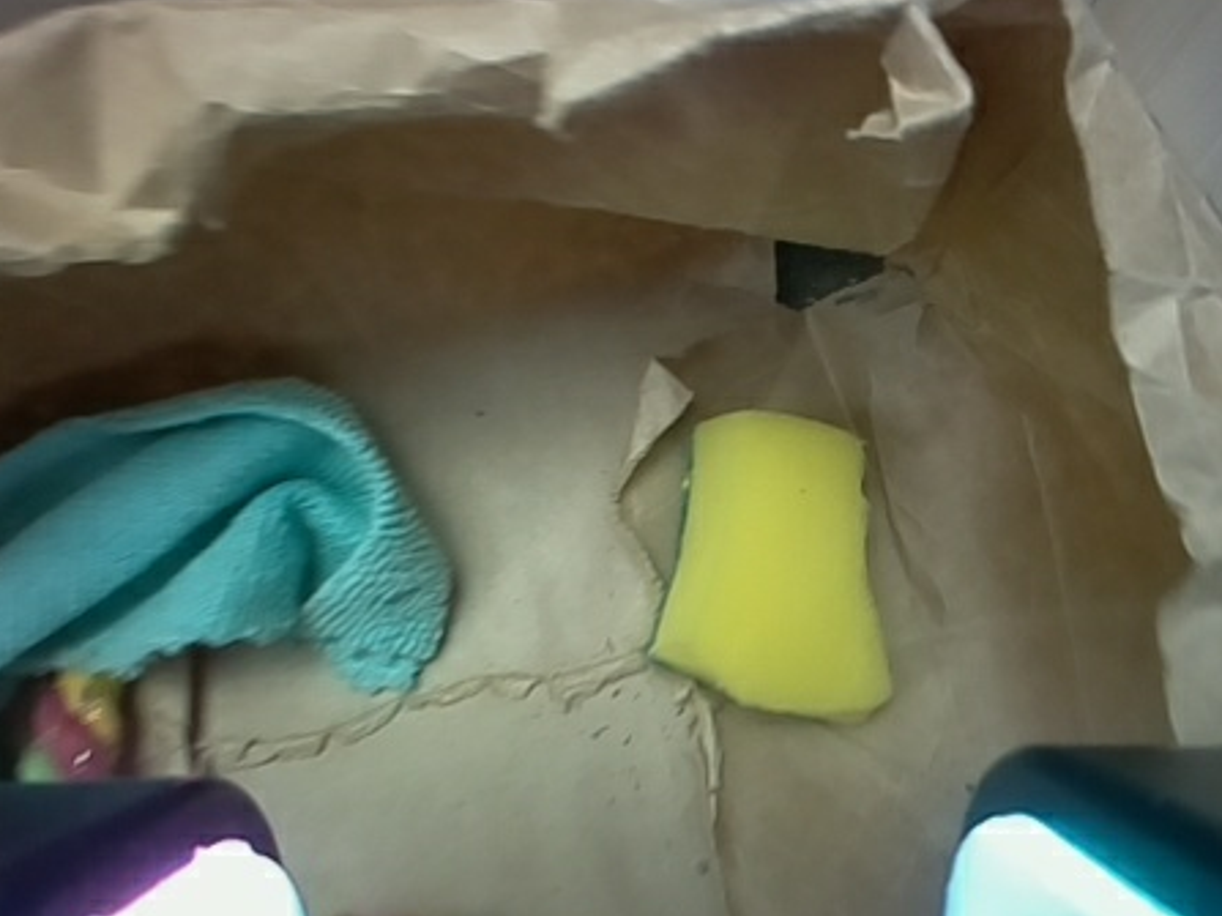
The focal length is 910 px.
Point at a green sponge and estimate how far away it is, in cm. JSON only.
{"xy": [777, 567], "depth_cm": 17.0}
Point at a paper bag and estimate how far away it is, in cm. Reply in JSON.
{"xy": [1133, 318], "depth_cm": 7.9}
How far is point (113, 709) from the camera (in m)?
0.18
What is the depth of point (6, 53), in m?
0.10
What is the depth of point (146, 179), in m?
0.10
